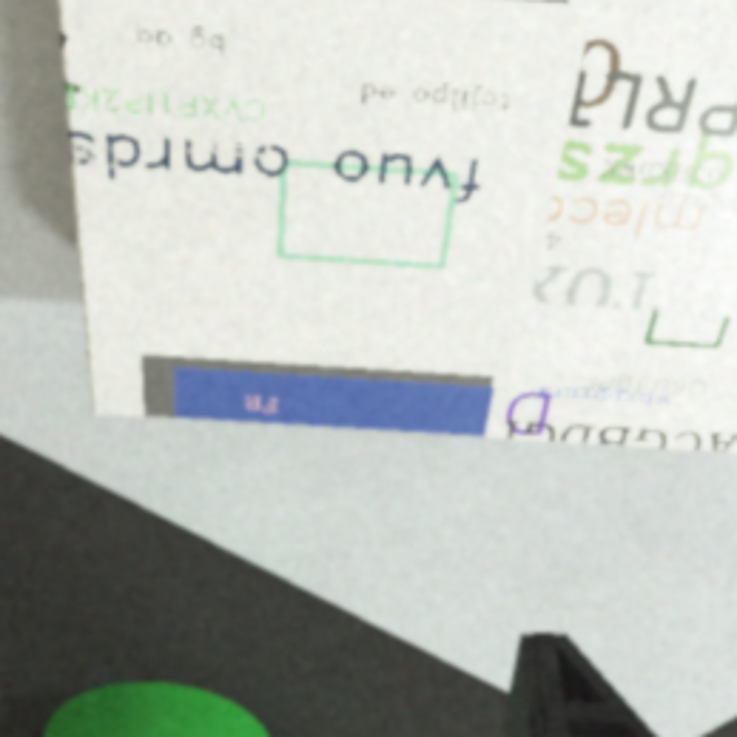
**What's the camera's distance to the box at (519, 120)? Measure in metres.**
0.192 m

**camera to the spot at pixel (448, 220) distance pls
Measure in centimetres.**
20.5 cm

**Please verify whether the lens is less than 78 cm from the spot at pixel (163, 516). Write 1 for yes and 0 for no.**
1

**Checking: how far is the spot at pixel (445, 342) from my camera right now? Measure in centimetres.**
22.2 cm

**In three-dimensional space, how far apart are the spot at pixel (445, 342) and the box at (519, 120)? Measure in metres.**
0.047 m

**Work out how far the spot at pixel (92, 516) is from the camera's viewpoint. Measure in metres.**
0.316 m

